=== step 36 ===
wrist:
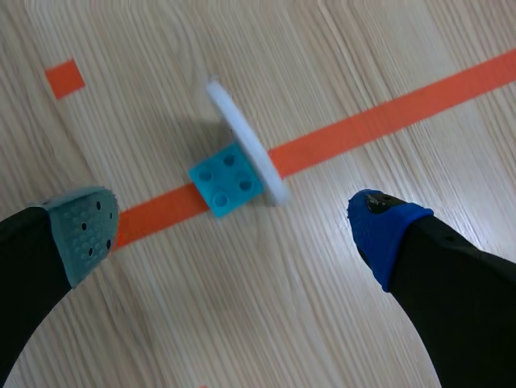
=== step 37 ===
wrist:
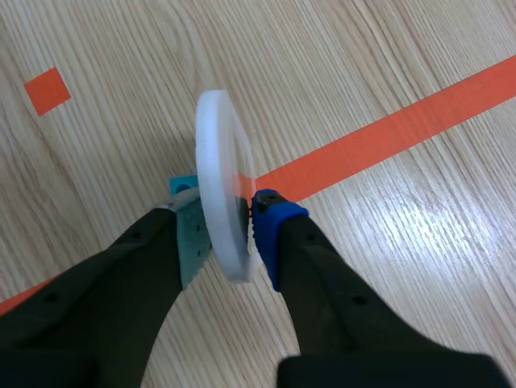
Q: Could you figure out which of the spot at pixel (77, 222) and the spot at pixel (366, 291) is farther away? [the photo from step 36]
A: It would be the spot at pixel (366, 291).
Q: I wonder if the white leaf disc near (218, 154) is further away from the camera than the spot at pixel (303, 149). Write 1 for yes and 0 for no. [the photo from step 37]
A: 0
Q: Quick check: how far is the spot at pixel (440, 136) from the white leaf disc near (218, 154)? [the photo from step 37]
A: Roughly 5.3 in.
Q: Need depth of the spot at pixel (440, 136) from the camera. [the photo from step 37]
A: Its depth is about 6.6 in.
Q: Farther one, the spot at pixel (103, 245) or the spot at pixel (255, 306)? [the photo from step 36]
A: The farther one is the spot at pixel (255, 306).
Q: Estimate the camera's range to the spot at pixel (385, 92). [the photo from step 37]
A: The depth is 6.7 in.
